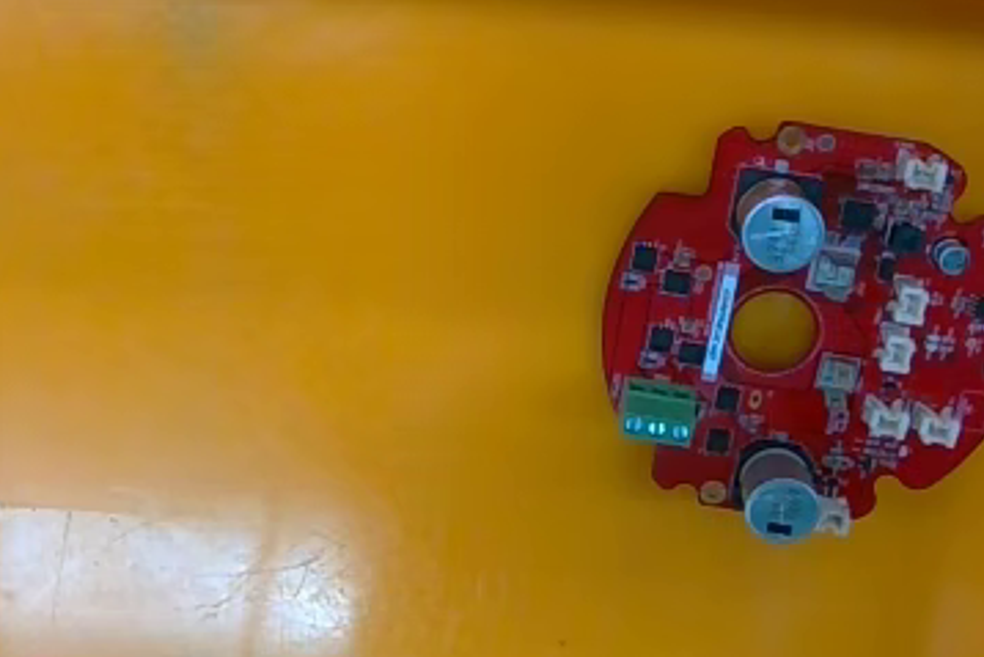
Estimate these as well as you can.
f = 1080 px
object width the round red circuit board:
9 centimetres
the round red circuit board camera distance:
23 centimetres
